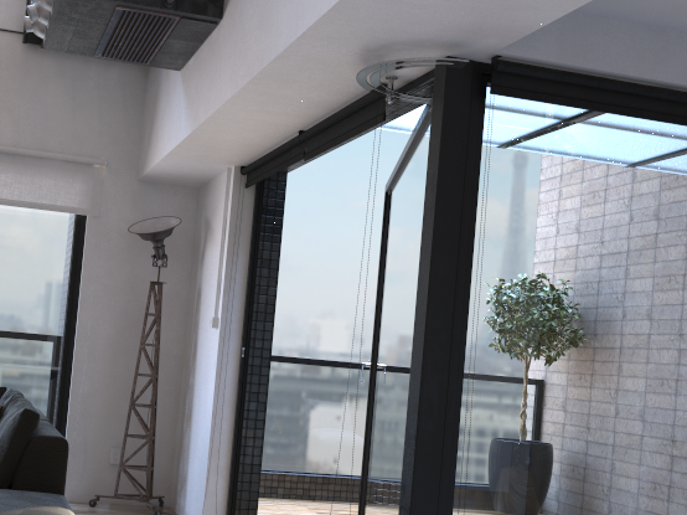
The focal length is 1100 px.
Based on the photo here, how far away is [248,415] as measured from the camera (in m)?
6.08

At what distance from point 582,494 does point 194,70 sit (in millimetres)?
2828

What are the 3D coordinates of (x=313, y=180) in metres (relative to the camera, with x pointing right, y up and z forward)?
(-1.26, 3.12, 44.94)

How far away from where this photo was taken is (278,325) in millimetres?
44274

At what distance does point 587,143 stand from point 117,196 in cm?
373

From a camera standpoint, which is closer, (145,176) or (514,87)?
(514,87)

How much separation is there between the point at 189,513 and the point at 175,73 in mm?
2503

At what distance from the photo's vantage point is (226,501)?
6.01 meters

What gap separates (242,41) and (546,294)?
1.61 m

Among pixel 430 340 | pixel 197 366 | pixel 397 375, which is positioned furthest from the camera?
pixel 197 366

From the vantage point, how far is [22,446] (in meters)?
4.51

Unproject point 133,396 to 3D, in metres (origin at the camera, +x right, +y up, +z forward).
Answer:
(-1.29, -0.85, 6.63)

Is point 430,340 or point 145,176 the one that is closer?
point 430,340

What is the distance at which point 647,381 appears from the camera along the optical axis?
13.0 ft

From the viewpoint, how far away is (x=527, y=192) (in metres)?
3.86

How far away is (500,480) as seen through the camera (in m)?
3.76

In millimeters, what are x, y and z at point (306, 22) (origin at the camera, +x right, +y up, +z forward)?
(-120, 752, 3576)

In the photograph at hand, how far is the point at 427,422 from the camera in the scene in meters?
3.64

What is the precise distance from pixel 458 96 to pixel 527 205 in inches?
17.8

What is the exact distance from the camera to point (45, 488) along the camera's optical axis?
4530 millimetres

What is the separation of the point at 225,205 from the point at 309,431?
2743 mm

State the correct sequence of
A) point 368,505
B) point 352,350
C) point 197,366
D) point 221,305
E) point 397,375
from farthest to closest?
point 352,350 > point 197,366 > point 221,305 > point 368,505 > point 397,375

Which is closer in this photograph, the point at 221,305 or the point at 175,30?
the point at 175,30
